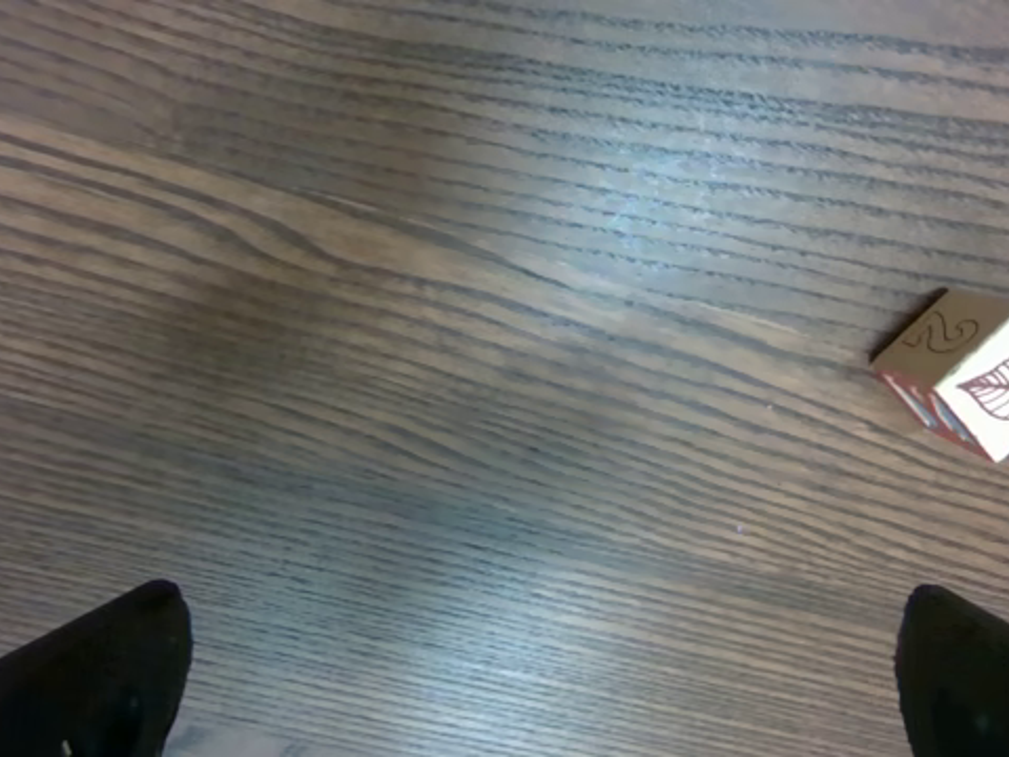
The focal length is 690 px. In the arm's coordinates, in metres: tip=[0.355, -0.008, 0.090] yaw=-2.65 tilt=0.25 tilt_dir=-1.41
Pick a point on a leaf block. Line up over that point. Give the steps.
Leaf block: at (986, 379)
Going straight down, the gripper lands at: (503, 424)
Offset right in the picture ~ 0.116 m
Offset up in the picture ~ 0.018 m
Picture right, in the arm's axes = (cos(yaw), sin(yaw)) = (cos(-2.65), sin(-2.65)) = (-0.882, -0.472)
Picture up, in the arm's axes = (-sin(yaw), cos(yaw)) = (0.472, -0.882)
Move = offset right * picture right + offset up * picture up = 0.116 * (-0.882, -0.472) + 0.018 * (0.472, -0.882) = (-0.094, -0.071) m
Target = tip + move = (0.355, -0.008) + (-0.094, -0.071) = (0.261, -0.079) m
Length of the move = sqrt((-0.094)**2 + (-0.071)**2) = 0.118 m
Lined up to begin with (within 0.02 m)? 0.118 >= 0.02, so no
